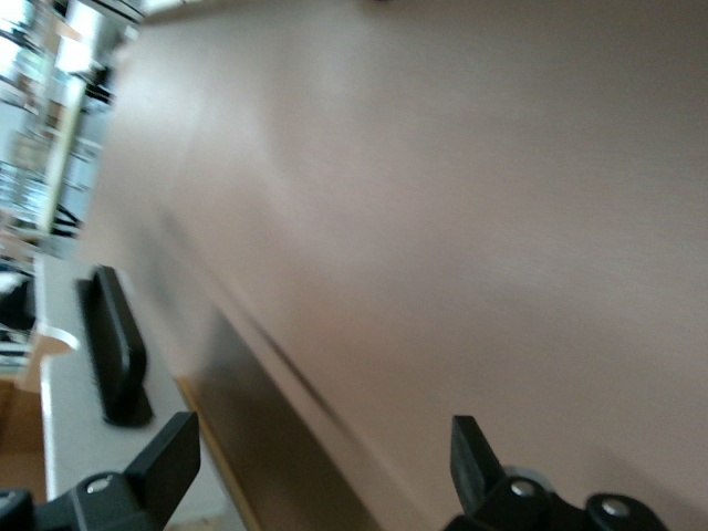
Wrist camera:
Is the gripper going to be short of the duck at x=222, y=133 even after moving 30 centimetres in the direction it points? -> I can't spot any duck.
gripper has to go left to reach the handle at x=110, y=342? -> yes
